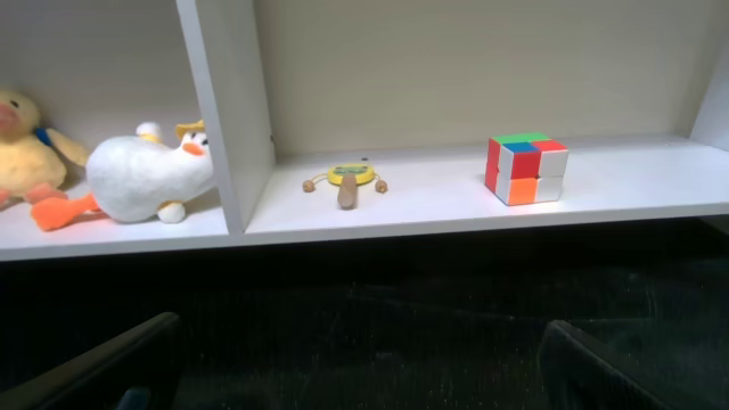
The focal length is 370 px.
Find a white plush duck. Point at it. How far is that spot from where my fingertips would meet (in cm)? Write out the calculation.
Where the fingertips would meet: pixel (363, 323), depth ≈ 9.9 cm
White plush duck: pixel (148, 177), depth ≈ 30.7 cm
Forward = object depth - fingertip depth = 30.7 - 9.9 = 20.8 cm
Right of the fingertips ≈ -17.7 cm
Down from the fingertips ≈ -5.7 cm
Distance = √(forward² + right² + down²) = √(20.8² + (-17.7)² + (-5.7)²) = 27.9 cm
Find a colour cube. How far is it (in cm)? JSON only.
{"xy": [527, 157], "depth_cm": 31.4}
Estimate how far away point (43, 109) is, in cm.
40.5
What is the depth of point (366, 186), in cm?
40.0
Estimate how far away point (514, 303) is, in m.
0.34
